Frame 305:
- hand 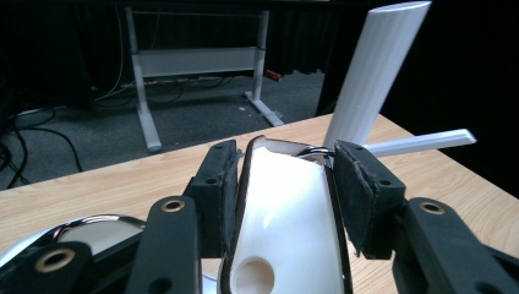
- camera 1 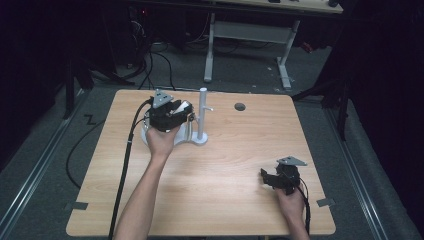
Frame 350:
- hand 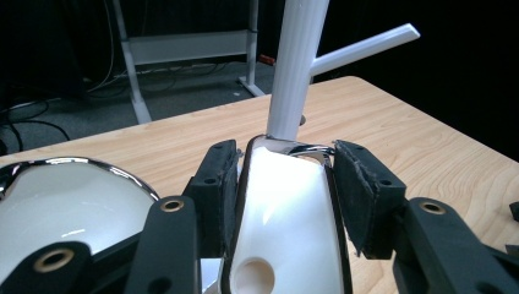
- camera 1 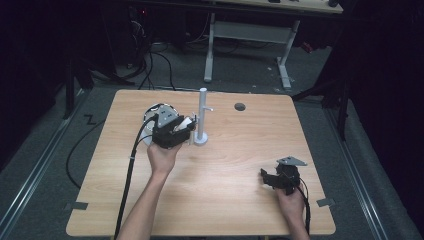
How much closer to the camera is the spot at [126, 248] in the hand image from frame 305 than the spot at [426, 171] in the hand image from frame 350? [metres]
0.313

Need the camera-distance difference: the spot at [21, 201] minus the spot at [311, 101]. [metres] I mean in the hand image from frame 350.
-0.325

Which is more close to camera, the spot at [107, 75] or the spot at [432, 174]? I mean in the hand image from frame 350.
spot at [432, 174]

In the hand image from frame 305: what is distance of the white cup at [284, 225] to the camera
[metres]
0.078

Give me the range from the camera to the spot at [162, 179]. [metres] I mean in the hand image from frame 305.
0.365

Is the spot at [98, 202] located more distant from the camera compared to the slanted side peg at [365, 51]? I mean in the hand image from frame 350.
Yes

